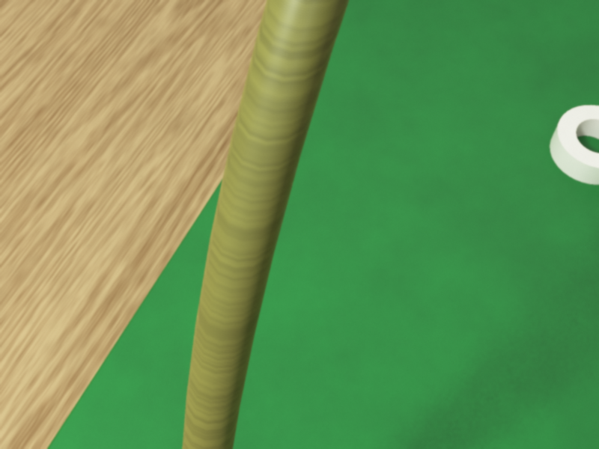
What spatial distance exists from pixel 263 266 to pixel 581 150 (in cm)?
46.1

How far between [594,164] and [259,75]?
0.476 m

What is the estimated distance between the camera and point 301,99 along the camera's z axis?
0.153 meters

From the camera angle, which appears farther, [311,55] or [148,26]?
[148,26]

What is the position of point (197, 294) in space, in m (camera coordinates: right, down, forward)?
(-0.066, 0.045, 0.533)

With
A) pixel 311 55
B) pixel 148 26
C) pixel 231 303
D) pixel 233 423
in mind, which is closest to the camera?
pixel 311 55

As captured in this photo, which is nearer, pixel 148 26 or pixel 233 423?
pixel 233 423

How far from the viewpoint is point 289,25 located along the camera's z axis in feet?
0.479

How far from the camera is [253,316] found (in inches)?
7.37

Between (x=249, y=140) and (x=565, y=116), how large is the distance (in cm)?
49.1

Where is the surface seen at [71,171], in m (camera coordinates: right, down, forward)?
(-0.388, -0.090, 1.413)

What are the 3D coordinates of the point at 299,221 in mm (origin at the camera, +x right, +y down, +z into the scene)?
(0, -2, 567)

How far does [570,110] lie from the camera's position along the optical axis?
1.984 ft

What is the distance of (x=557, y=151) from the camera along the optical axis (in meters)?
0.595

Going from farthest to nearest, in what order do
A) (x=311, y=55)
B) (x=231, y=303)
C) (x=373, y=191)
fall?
(x=373, y=191)
(x=231, y=303)
(x=311, y=55)

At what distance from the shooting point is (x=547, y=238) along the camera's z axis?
1.857 feet

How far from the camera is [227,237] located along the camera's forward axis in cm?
17.1

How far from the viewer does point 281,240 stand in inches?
21.95

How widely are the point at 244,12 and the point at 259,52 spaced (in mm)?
1541

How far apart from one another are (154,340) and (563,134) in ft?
1.047

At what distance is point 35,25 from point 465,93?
1189 mm

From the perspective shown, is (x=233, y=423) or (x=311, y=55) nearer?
(x=311, y=55)

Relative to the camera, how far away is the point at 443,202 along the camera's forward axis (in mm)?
579
